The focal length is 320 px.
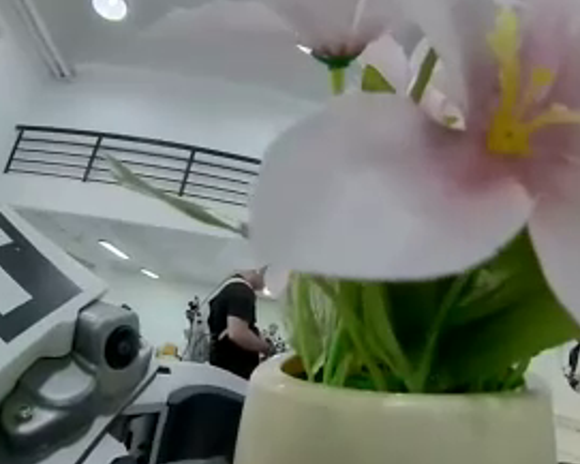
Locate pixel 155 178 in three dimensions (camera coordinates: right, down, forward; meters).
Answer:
(-1.818, -0.741, 4.545)

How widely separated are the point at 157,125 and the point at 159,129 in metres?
0.078

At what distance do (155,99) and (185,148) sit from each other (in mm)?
915

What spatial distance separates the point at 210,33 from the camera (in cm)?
474.6

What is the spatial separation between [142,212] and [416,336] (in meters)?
4.704

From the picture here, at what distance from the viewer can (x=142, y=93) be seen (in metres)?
4.721

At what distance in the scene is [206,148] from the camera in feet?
15.290

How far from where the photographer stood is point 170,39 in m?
4.717

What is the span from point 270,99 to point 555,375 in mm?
4911

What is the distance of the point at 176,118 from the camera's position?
185.59 inches

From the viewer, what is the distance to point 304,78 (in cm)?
495.9

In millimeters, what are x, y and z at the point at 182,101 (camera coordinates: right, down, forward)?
(-1556, -1854, 4758)

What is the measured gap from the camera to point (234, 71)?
189.68 inches

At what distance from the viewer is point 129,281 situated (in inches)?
289.07

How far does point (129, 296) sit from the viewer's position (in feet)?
23.938

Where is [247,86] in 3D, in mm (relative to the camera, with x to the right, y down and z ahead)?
(-689, -2140, 4915)
